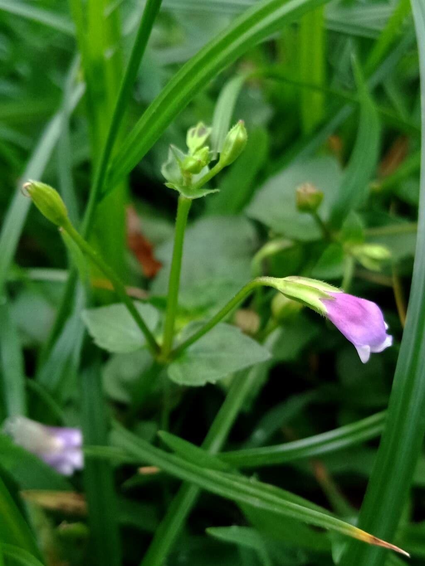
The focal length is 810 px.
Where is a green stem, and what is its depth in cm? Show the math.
Location: (175, 273)
Edge pixels: (165, 356), (184, 197)
Size in the image = sqrt((184 - 165)^2 + (356 - 197)^2) = 160 px
Real size: about 2.0 cm
Depth = focal length * real size / size in the image = 810 * 2.0 / 160 = 10.1 cm
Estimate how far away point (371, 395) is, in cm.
13.3
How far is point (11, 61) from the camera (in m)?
0.156
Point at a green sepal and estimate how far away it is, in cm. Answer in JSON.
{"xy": [304, 290], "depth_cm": 9.2}
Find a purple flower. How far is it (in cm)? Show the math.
Location: (49, 443)
Edge pixels: (6, 421), (83, 460)
Size in the image = sqrt((83 - 6)^2 + (460 - 421)^2) = 86 px
Real size: about 1.2 cm
Depth = focal length * real size / size in the image = 810 * 1.2 / 86 = 11.3 cm
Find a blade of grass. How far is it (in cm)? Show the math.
Location: (243, 489)
Edge pixels: (116, 435), (402, 552)
Size in the image = sqrt((402 - 116)^2 + (552 - 435)^2) = 309 px
Real size: about 3.8 cm
Depth = focal length * real size / size in the image = 810 * 3.8 / 309 = 10.0 cm
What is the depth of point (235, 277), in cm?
13.3
